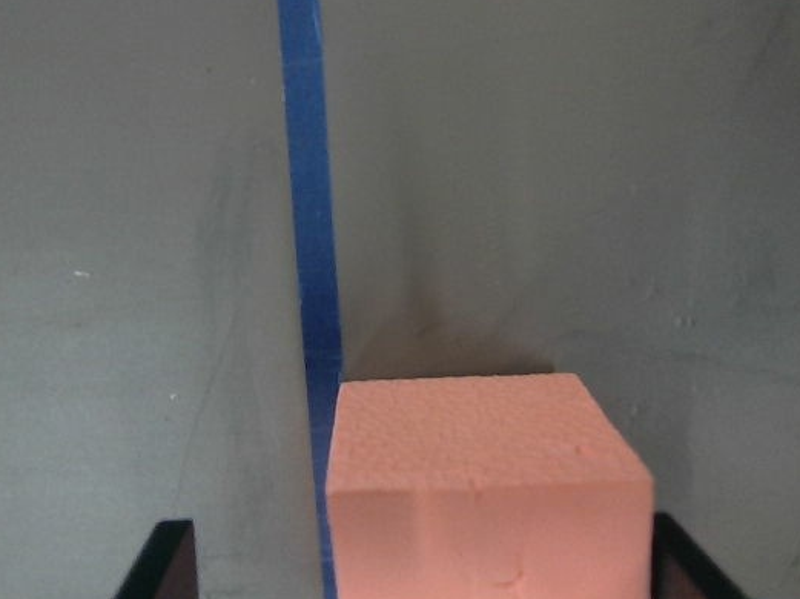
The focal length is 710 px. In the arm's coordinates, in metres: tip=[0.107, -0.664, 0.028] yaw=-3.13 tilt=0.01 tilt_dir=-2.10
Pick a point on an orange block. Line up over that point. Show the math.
Orange block: pixel (482, 506)
Where the gripper would land: (407, 532)
Gap right in the picture ≈ 0.011 m
Gap up in the picture ≈ 0.020 m
Picture right, in the arm's axes = (cos(yaw), sin(yaw)) = (cos(-3.13), sin(-3.13)) = (-1.000, -0.012)
Picture up, in the arm's axes = (-sin(yaw), cos(yaw)) = (0.012, -1.000)
Move = gap right × picture right + gap up × picture up = 0.011 × (-1.000, -0.012) + 0.020 × (0.012, -1.000) = (-0.011, -0.020) m
Goal = tip + move = (0.107, -0.664) + (-0.011, -0.020) = (0.096, -0.684) m
Distance to move = √((-0.011)² + (-0.020)²) = 0.023 m
Lined up to begin with (within 0.02 m)? 0.023 ≥ 0.02, so no
